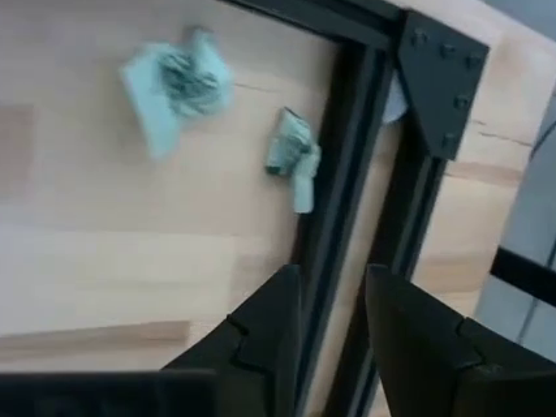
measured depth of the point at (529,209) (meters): 1.665
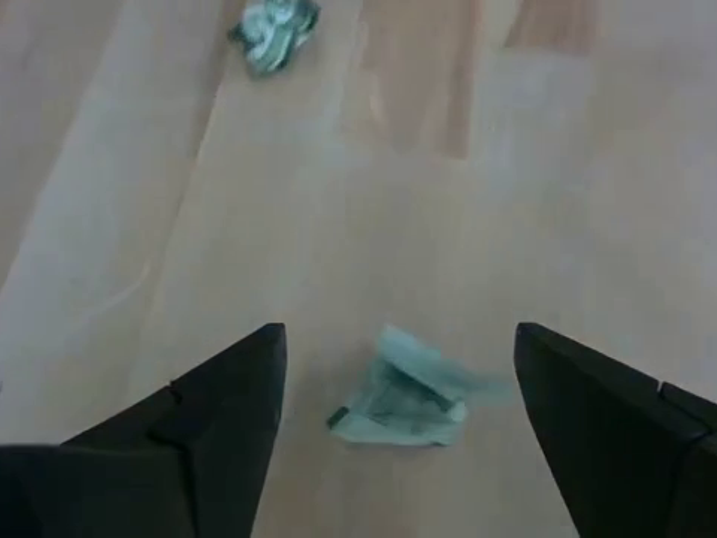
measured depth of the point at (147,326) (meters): 0.139
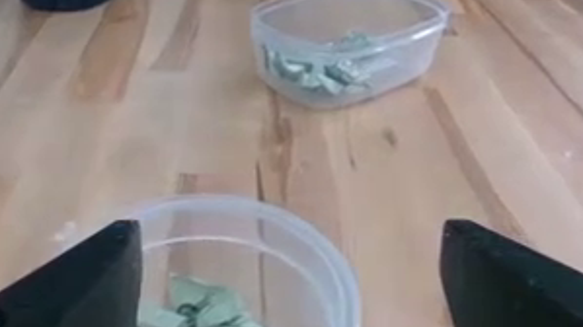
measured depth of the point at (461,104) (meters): 0.443
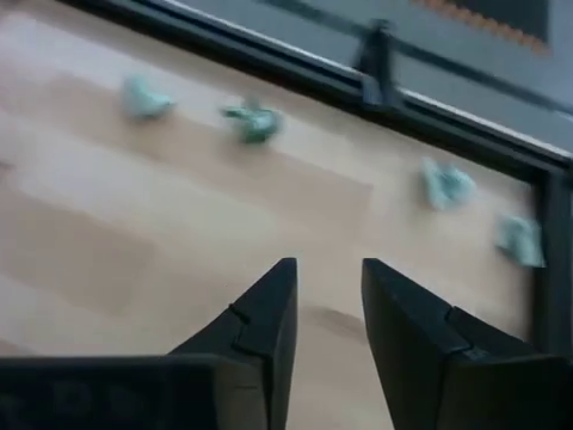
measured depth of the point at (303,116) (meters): 0.281
